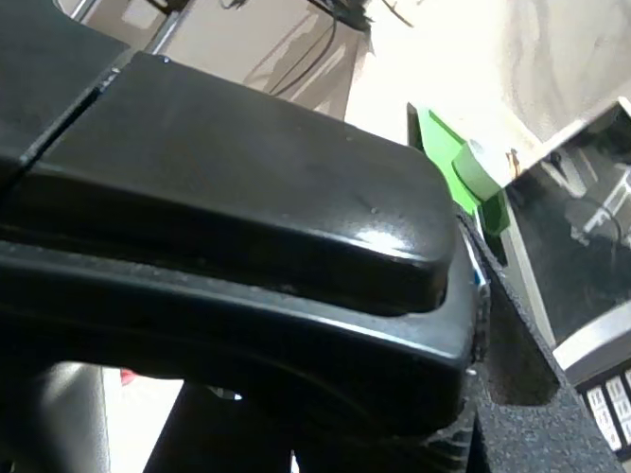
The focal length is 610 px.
Query: Find the real distance, not the image one, between the spot at pixel <421, 60> and the spot at pixel <536, 126>.
[A] 390 centimeters
[B] 85 centimeters
[C] 182 centimeters
[D] 40 centimeters
Result: [D] 40 centimeters
Query: How far does the spot at pixel <421, 60> lie from the point of view of this shot?
[A] 250 centimeters
[B] 447 centimeters
[C] 78 centimeters
[D] 140 centimeters
Result: [D] 140 centimeters
Query: How far away does the spot at pixel <563, 45> sit from the point where this was shot?
[A] 147 centimeters
[B] 279 centimeters
Result: [A] 147 centimeters
Query: Can you tell how far the spot at pixel <548, 300> is from the camera?
[A] 100 centimeters
[B] 143 centimeters
[C] 205 centimeters
[D] 70 centimeters
Result: [D] 70 centimeters
